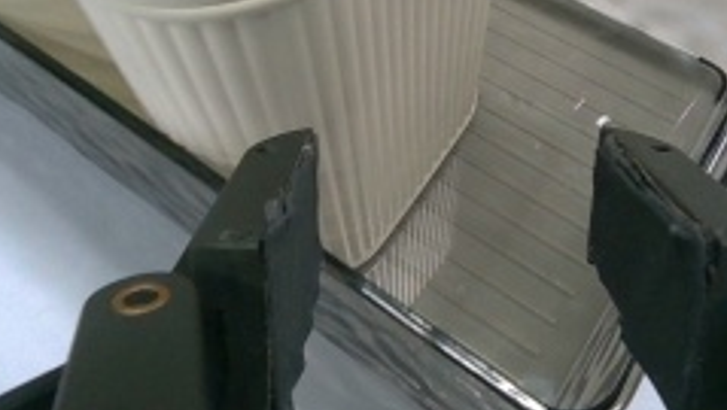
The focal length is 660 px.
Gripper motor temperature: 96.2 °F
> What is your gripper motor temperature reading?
96.2 °F
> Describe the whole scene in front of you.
My two dark gripper fingers reach in from the lower part of the view, one on each side. Beyond them, a cream-coloured object with vertical ribs stands on a grey, ridged tray with a shiny rim. A pale surface shows at the lower left.
> The spot at column 144, row 19 is how far from the camera? Answer in a sentence.
The camera is separated from the spot at column 144, row 19 by 9.2 cm.
> So how far away from us is the spot at column 491, row 338 in this picture? Answer in a sentence.
The z-distance from the camera to the spot at column 491, row 338 is 18.5 cm.
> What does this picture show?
It shows a cream ribbed object standing on a shiny-rimmed grey tray, seen between two black gripper fingers.
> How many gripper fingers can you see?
There are two gripper fingers in view.
